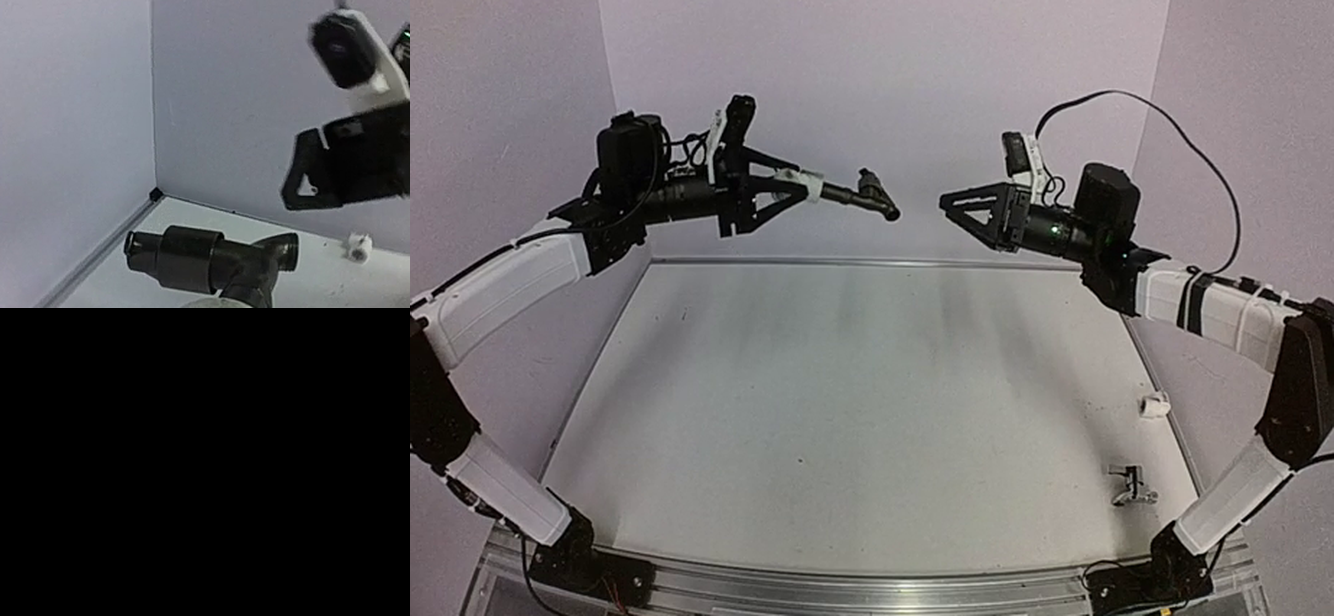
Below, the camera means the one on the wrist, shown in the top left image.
how far away is point (x=394, y=203) from the camera in this shot Point (x=394, y=203) sits about 74.4 centimeters away.
Give me the depth of point (x=389, y=307). It's 62.5 centimeters away.
How far would I have to move to get from point (x=403, y=116) to point (x=48, y=276) in a straight line? About 62.2 centimeters apart.
From the camera, how far is point (x=403, y=116)? Somewhere near 27.2 centimeters.
